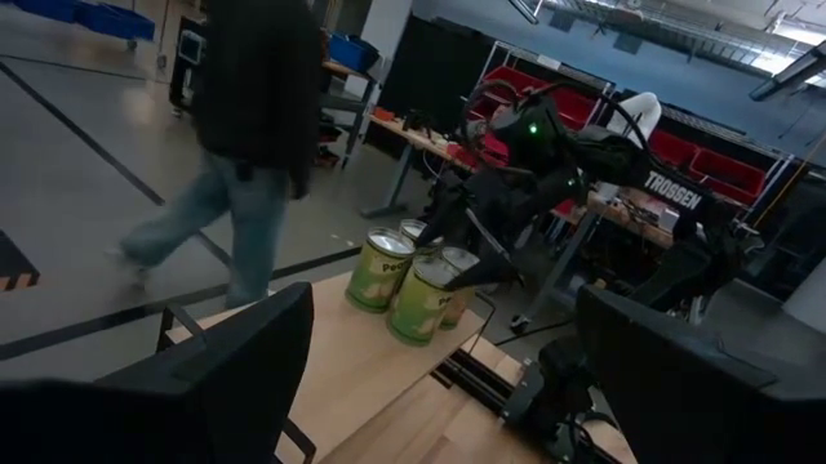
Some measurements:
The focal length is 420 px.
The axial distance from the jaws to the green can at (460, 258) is 40.6 cm.
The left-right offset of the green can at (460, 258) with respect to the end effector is 4.6 cm right.
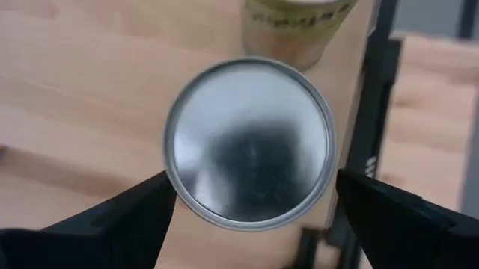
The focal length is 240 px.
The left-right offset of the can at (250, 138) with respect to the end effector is 0.6 cm left.
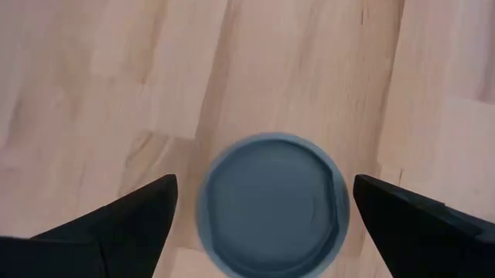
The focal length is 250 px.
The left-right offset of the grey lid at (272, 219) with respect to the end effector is 0.1 cm right.
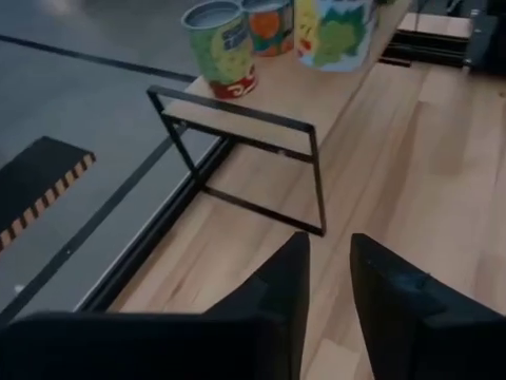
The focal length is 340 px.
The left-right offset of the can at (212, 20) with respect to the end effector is 10.7 cm left.
